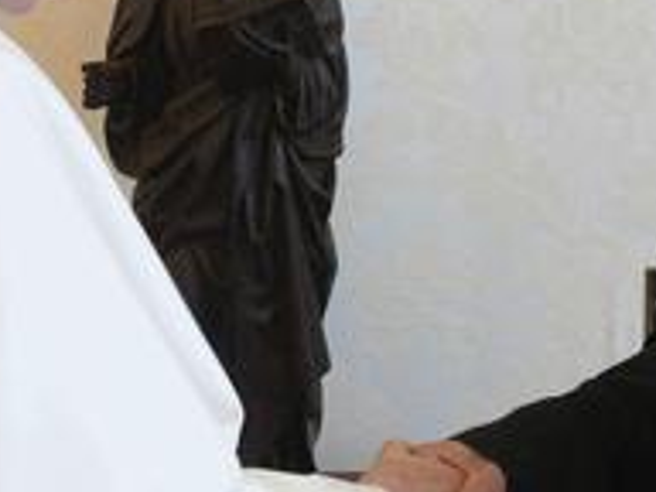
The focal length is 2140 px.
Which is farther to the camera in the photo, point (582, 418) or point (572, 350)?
point (572, 350)

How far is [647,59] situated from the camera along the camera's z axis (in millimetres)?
3938

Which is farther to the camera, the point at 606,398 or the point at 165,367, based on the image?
the point at 606,398

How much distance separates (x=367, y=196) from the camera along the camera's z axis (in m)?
3.99

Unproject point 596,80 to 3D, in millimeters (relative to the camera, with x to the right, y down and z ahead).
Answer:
(498, -307, 3946)

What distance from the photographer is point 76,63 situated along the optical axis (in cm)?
395

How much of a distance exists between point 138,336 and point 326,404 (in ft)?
7.65

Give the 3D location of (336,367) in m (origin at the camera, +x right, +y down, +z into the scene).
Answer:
(0.02, 0.23, 4.04)

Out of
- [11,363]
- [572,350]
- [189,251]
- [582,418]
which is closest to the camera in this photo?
[11,363]

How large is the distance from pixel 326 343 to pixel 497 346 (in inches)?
16.8

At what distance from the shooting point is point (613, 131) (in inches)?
156

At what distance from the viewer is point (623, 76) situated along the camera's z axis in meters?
3.94

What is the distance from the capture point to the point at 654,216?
399 cm

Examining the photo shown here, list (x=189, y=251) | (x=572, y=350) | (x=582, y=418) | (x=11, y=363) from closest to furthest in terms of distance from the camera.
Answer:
1. (x=11, y=363)
2. (x=582, y=418)
3. (x=189, y=251)
4. (x=572, y=350)

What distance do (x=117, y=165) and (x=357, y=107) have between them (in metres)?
0.61

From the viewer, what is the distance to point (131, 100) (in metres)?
3.46

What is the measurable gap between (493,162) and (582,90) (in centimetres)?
21

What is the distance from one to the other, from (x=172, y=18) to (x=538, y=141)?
862mm

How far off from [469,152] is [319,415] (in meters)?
0.68

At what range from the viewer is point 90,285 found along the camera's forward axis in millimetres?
1714

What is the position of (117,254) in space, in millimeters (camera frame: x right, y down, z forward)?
(-171, 7, 1753)

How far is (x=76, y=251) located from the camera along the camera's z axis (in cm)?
171

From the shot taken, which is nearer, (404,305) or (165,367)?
(165,367)
